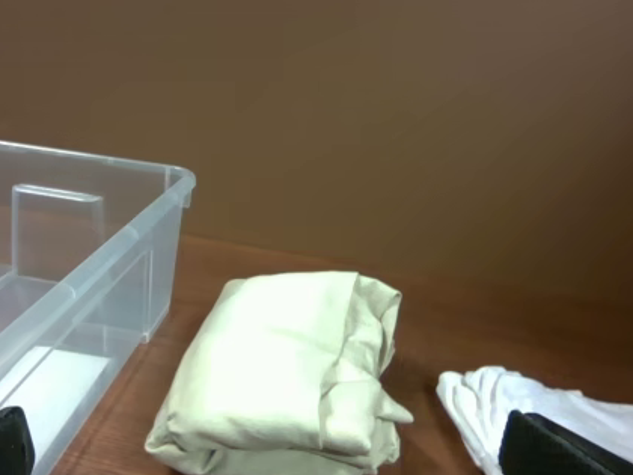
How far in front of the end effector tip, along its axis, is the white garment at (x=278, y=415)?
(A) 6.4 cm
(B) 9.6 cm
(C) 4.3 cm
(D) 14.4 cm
D
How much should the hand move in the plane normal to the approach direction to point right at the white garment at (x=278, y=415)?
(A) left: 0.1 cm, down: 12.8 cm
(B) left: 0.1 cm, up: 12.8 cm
A
